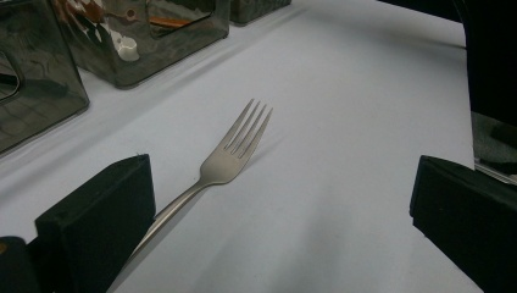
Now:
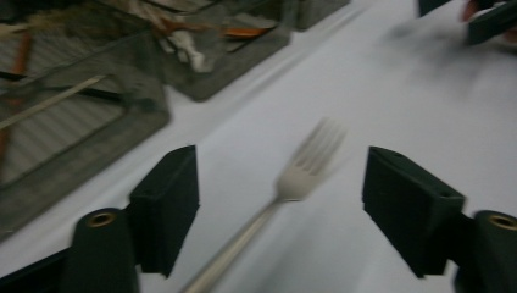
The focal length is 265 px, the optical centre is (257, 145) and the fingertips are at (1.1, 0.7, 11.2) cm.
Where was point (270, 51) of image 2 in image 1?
[205, 43]
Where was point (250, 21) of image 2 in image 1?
[186, 14]
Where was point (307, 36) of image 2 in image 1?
[246, 30]
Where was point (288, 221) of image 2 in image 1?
[210, 205]
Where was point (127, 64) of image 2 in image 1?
[18, 37]
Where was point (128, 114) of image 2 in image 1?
[25, 94]
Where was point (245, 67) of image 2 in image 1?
[177, 57]
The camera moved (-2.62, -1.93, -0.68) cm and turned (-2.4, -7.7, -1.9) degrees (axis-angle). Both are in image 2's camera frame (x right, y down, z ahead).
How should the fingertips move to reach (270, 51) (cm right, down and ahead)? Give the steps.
Match in image 1: (205, 43)
Lens distortion: small
Without the rotation = (205, 43) rotated by (2.4, 7.7, 1.9) degrees = (244, 31)
Shift in x = 244 - 270 = -26 px
Pixels from centre = 244 - 257 = -13 px
Depth = (focal length · move right - pixels from centre · move ahead) / shift = (265 · (-2.62) - (-13) · (-0.68)) / (-26) = (-694.3 - 8.84) / (-26) = -703.14 / (-26) = 27.0 cm
Right of the camera = (x - centre x) · depth / focal length = (270 - 257) · 27.0 / 265 = 1.3 cm
Down from the camera = (y - centre y) · depth / focal length = (51 - 145) · 27.0 / 265 = -9.6 cm
From the fingertips = (right, down, depth) - fingertips = (1.3, -9.6, 27.0) - (1.1, 0.7, 11.2) = (0.2, -10.3, 15.8) cm
Between the fingers? no
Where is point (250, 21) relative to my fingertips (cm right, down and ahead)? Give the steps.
Match in image 1: (186, 14)
Lens distortion: small
Without the rotation = (186, 14) rotated by (2.4, 7.7, 1.9) degrees = (226, 2)
Shift in x = 226 - 250 = -24 px
Pixels from centre = 226 - 257 = -31 px
Depth = (focal length · move right - pixels from centre · move ahead) / shift = (265 · (-2.62) - (-31) · (-0.68)) / (-24) = (-694.3 - 21.08) / (-24) = -715.38 / (-24) = 29.8 cm
Right of the camera ≈ -0.8 cm
Down from the camera ≈ -14.1 cm
From the fingertips = (right, down, depth) - fingertips = (-0.8, -14.1, 29.8) - (1.1, 0.7, 11.2) = (-1.9, -14.8, 18.6) cm
Between the fingers? no
